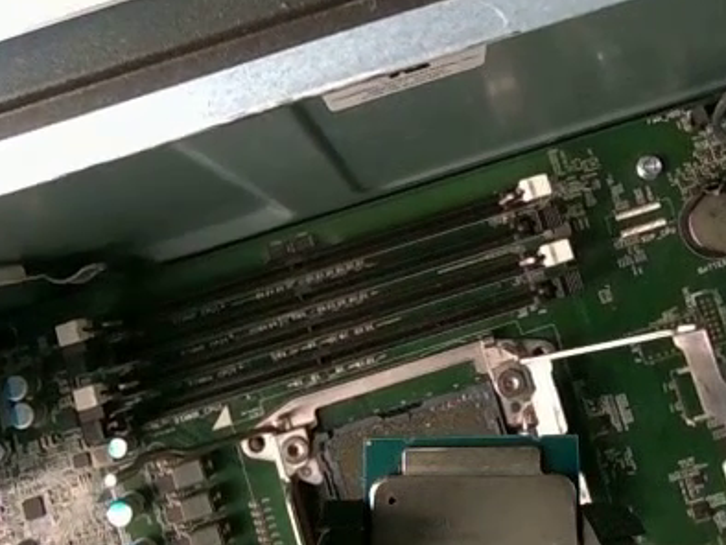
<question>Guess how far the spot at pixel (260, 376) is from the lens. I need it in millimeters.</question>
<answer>About 239 millimeters from the camera.</answer>
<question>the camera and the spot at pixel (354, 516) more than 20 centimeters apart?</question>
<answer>No.</answer>
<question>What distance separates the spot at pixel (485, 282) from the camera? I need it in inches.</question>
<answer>It's about 9.1 inches away.</answer>
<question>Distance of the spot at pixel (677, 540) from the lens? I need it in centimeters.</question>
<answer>I'd estimate 22.3 centimeters.</answer>
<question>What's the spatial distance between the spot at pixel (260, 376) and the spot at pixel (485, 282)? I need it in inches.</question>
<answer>I'd say 3.1 inches.</answer>
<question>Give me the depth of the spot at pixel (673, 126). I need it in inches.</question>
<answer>Roughly 8.9 inches from the viewpoint.</answer>
